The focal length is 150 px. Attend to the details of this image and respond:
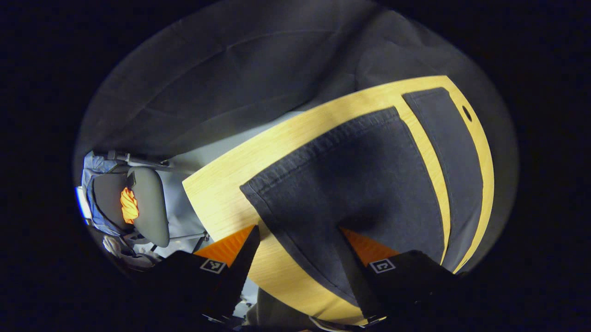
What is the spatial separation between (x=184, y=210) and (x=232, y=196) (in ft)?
4.273

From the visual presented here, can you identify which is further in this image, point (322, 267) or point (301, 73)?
point (301, 73)

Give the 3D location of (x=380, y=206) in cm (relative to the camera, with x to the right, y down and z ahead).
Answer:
(9.8, 4.8, 14.7)

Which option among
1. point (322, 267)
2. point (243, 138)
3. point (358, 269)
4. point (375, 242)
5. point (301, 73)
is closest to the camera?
point (358, 269)

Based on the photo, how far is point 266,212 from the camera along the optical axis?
0.147 m

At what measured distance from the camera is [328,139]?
0.489 feet

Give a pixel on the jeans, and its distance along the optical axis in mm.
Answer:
(351,184), 149 mm

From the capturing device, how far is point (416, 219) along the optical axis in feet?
0.474

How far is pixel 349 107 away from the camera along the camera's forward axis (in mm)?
153

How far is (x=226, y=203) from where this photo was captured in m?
0.149

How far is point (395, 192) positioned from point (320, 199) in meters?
0.096

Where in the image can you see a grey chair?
[147, 207]

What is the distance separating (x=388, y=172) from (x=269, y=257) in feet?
0.602

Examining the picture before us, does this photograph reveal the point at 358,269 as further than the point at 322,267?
No

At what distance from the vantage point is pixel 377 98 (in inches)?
6.07

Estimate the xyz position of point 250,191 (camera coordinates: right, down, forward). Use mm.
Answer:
(-46, 25, 147)

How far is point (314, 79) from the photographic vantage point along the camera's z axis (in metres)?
0.598

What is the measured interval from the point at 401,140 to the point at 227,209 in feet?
0.759

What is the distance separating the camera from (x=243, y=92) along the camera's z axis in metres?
0.538
